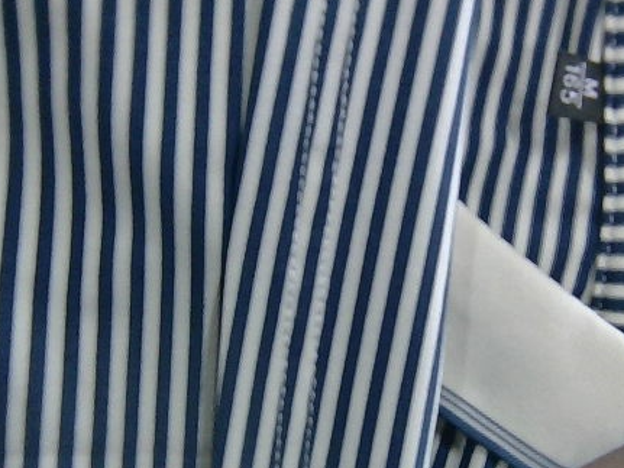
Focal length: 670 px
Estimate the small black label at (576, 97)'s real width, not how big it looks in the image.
1.1 cm
